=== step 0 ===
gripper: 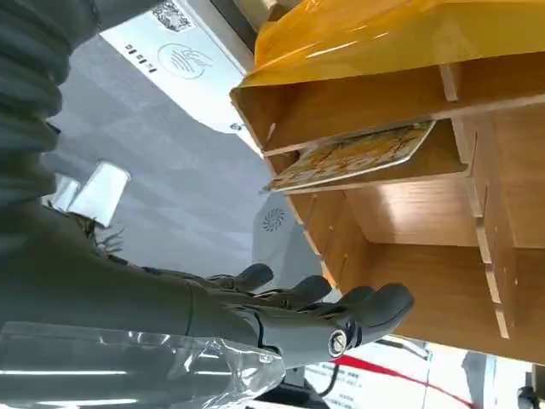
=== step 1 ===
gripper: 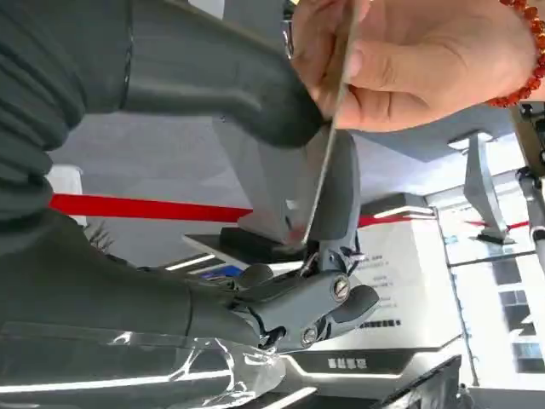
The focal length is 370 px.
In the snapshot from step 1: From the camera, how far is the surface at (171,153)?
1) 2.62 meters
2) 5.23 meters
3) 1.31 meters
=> 1)
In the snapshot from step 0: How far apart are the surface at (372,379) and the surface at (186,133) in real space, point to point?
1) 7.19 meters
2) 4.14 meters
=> 2)
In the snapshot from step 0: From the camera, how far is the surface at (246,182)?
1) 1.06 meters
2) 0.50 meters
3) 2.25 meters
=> 3)
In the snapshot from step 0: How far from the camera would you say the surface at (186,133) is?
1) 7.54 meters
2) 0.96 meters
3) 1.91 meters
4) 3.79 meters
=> 3)
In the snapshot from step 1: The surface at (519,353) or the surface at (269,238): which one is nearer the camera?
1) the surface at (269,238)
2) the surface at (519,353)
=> 1)
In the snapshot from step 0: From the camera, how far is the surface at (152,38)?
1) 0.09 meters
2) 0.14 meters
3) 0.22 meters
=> 3)
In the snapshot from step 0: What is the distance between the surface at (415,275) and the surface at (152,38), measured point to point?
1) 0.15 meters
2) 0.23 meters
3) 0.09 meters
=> 2)
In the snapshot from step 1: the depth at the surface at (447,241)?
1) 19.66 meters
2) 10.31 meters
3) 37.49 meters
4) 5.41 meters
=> 4)
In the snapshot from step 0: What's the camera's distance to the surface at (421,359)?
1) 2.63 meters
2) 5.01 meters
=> 2)
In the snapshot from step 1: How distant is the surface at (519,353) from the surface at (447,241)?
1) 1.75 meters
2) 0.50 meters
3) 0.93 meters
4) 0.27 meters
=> 1)
